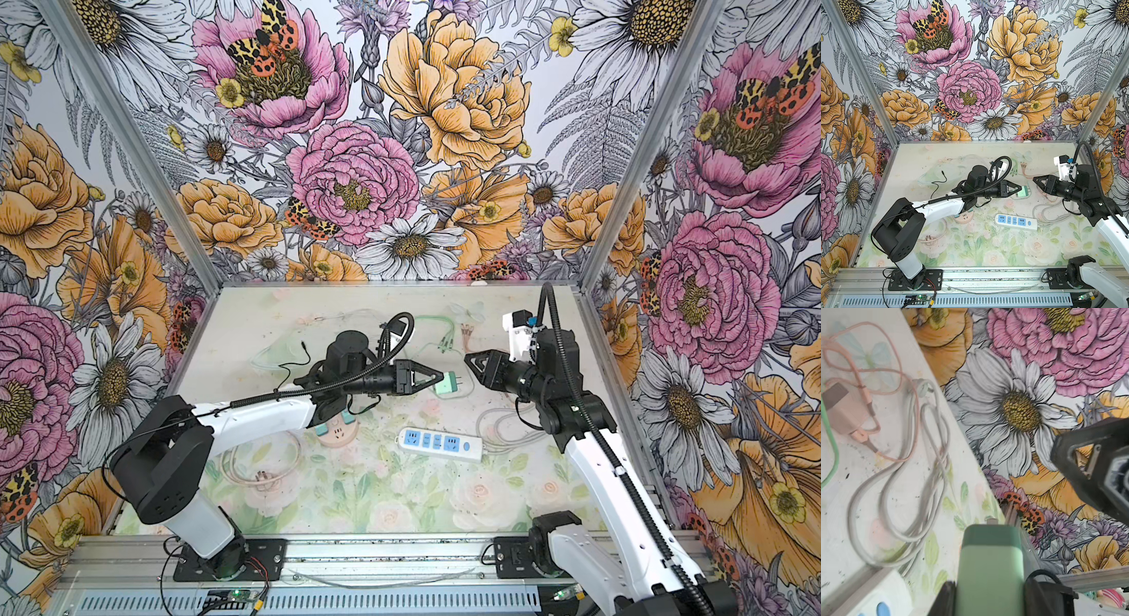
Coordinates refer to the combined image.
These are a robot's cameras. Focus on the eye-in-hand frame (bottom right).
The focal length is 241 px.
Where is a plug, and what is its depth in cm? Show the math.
Pixel: (989, 586)
Opposite edges: (955, 602), (1023, 602)
Span in the image = 1023 - 955 = 68 px
Physical span ≈ 2.4 cm
Depth = focal length × physical span / span in the image = 241 × 2.4 / 68 = 8.5 cm
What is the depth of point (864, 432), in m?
0.303
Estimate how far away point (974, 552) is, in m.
0.099
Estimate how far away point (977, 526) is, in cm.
10.7
